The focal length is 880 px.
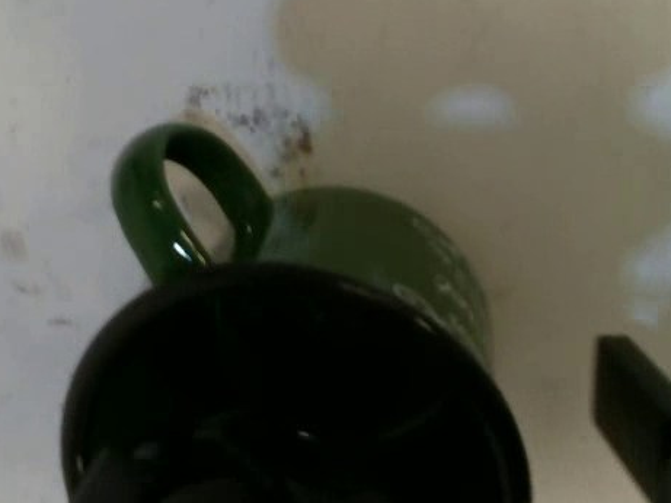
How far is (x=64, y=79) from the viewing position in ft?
0.743

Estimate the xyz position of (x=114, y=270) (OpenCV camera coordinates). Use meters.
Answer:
(-0.062, 0.005, 0.243)

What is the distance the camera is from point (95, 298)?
9.71 inches

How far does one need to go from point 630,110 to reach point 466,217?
0.045 m

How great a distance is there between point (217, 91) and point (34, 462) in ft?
0.432

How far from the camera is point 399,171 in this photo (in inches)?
8.71

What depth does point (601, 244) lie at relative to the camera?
0.721 feet

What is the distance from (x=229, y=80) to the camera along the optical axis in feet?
0.721

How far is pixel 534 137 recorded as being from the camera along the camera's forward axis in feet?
0.701

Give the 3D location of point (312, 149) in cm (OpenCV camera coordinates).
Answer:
(-0.6, -2.6, 22.3)

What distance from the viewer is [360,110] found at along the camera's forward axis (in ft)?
0.714

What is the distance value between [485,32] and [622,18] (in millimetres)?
30

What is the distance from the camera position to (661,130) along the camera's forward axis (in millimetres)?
209

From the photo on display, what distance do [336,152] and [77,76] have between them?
71mm

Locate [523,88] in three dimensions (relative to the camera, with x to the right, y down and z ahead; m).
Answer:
(0.044, -0.039, 0.210)

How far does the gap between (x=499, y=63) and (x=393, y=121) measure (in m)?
0.028

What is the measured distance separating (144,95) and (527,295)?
0.110m

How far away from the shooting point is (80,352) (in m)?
0.253
